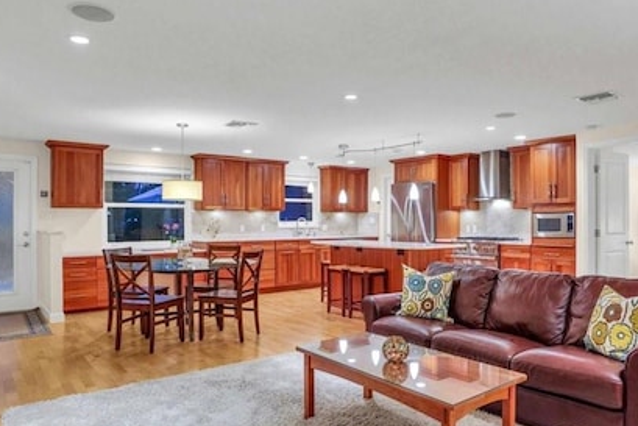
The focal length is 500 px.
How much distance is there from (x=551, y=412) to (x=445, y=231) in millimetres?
5783

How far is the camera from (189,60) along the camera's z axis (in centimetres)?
357

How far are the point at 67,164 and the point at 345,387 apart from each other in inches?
207

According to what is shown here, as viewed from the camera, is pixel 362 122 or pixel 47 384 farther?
pixel 362 122

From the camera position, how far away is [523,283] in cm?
357

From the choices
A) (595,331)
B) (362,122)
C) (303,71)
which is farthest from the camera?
(362,122)

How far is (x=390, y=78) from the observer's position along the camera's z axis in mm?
3911

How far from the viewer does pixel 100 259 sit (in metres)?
6.90

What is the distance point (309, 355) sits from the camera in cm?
310

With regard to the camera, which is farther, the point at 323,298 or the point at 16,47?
the point at 323,298

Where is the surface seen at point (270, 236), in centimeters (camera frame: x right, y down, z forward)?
(-86, 44, 920)

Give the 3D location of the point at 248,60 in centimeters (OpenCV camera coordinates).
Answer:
(-48, -106, 355)

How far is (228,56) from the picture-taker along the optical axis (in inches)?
137

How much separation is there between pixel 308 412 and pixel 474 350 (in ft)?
3.75

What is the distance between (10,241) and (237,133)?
342 cm

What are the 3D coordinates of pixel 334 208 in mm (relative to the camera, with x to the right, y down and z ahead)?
(339, -88, 10116)

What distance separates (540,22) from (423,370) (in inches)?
81.6

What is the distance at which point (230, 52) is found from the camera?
3.40 metres

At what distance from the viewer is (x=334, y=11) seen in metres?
2.72

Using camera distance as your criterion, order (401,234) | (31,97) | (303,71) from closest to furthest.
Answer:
(303,71), (31,97), (401,234)

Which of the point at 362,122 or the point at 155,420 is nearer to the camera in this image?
the point at 155,420

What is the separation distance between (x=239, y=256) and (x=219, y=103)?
163 cm

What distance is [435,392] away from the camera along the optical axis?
7.66 feet
